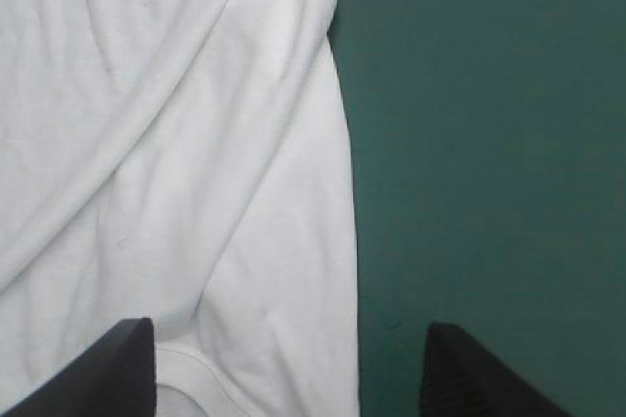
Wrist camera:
Q1. Determine how far the end effector tips are from the collar seen at (x=222, y=412).
A1. 24.5 cm

